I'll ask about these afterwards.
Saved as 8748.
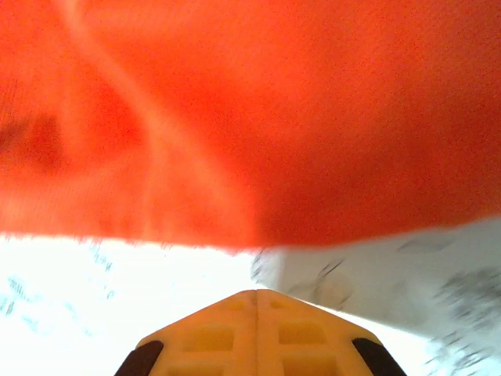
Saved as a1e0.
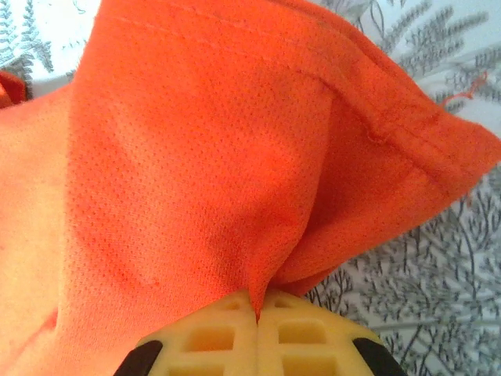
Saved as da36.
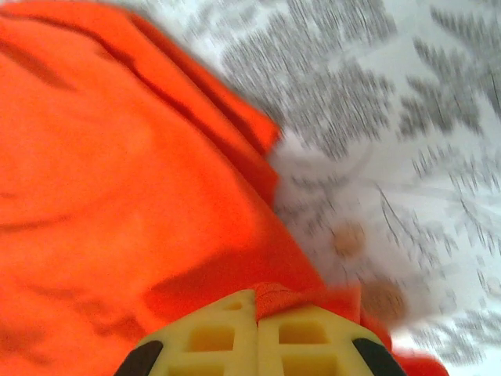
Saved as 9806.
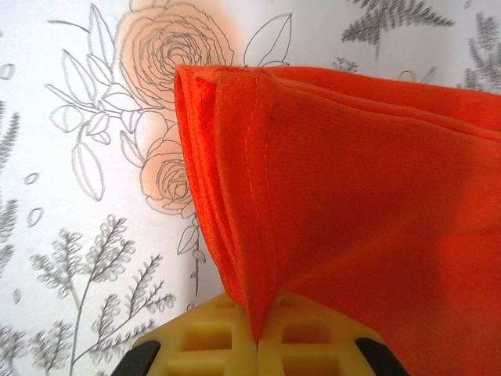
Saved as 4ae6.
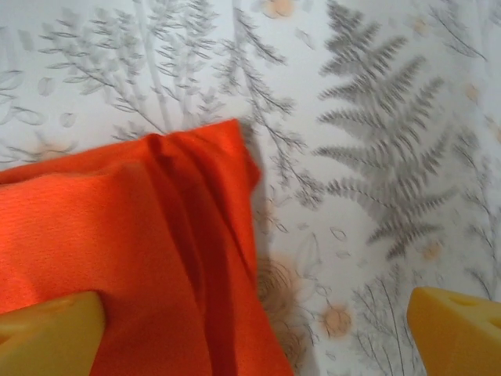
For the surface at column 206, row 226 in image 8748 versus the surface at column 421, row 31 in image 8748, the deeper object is the surface at column 206, row 226 in image 8748.
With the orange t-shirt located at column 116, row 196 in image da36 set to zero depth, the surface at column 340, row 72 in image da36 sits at -45 millimeters.
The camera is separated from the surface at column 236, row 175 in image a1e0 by 81 millimeters.
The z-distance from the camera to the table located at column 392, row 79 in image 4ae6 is 180 millimeters.
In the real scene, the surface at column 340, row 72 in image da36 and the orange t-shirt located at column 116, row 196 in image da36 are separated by 177 millimeters, point to point.
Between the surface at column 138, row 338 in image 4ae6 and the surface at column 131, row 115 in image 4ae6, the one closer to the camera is the surface at column 138, row 338 in image 4ae6.
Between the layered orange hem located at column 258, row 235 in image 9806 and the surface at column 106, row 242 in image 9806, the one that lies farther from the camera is the surface at column 106, row 242 in image 9806.
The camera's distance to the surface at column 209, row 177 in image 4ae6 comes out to 141 millimeters.
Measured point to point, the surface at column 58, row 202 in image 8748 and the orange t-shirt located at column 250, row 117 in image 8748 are 90 millimeters apart.
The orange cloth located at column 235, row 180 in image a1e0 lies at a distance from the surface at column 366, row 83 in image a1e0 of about 42 millimeters.
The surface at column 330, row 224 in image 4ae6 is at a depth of 178 millimeters.
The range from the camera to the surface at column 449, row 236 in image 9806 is 125 millimeters.
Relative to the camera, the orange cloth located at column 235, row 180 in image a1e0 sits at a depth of 81 millimeters.
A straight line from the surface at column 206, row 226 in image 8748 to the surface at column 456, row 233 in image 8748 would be 73 millimeters long.
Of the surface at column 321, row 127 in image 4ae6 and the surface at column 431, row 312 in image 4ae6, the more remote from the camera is the surface at column 321, row 127 in image 4ae6.
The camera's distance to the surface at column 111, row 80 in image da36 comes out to 223 millimeters.
